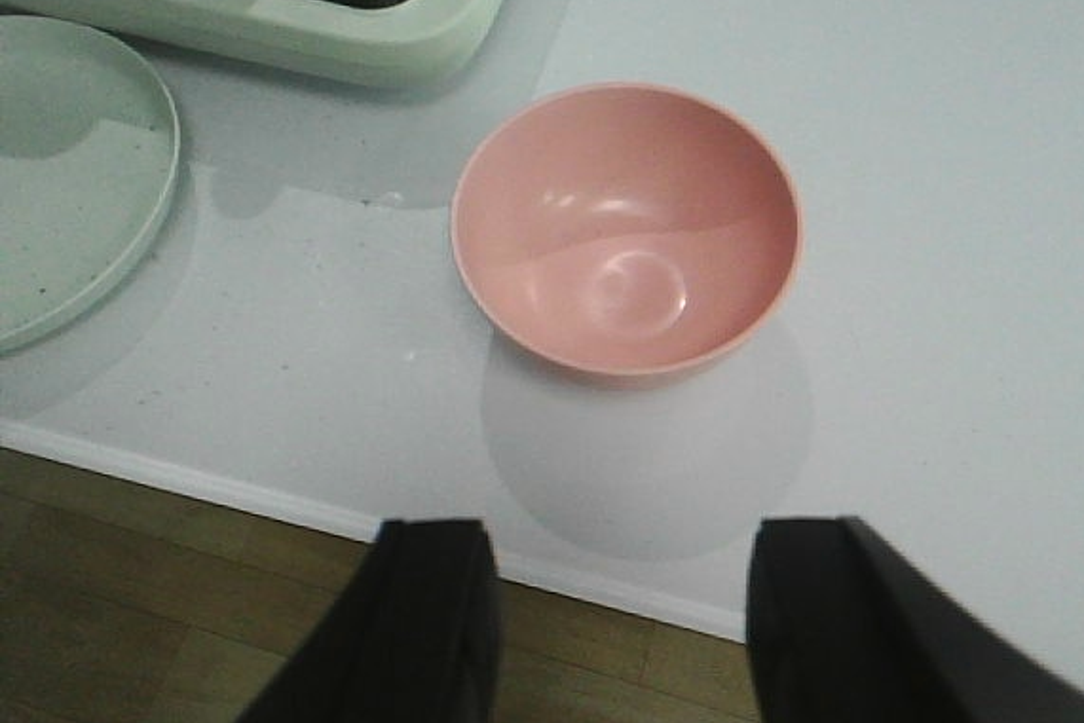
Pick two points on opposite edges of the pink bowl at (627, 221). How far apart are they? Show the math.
Physical size: about 13.1 cm
Edge pixels: (472, 158), (776, 301)
Size in the image = sqrt((776 - 472)^2 + (301 - 158)^2) = 336 px
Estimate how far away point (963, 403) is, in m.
0.386
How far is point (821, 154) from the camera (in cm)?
44.7
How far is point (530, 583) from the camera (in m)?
0.350
